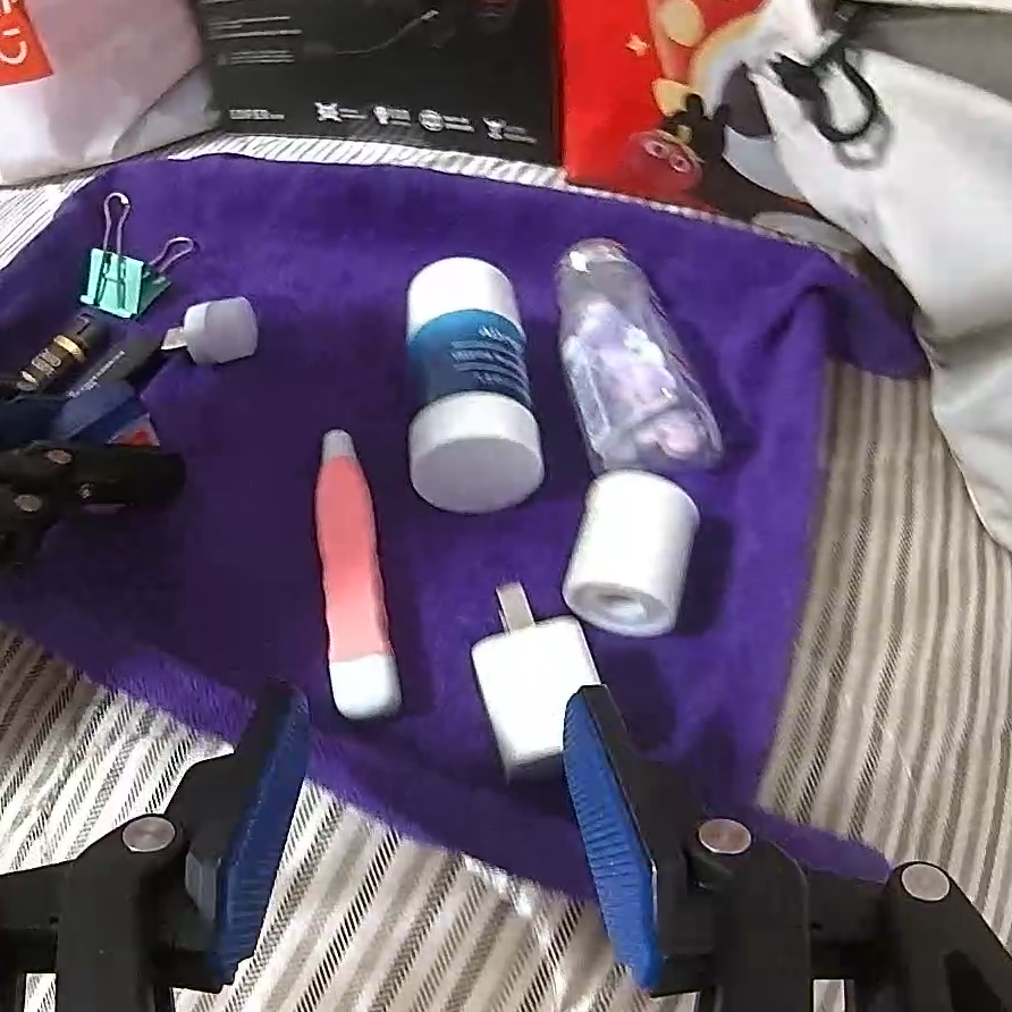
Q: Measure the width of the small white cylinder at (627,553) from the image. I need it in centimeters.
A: 2.9 cm
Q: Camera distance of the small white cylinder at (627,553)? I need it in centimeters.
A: 16.1 cm or so.
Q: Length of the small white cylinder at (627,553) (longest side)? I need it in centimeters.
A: I'd put the small white cylinder at (627,553) at 4.1 cm.
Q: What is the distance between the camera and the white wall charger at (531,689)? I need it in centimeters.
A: 14.7 cm from the camera.
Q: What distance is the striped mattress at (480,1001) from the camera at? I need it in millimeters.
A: Looks like 137 mm.
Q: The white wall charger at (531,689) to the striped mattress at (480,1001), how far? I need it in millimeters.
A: My estimate is 78 mm.
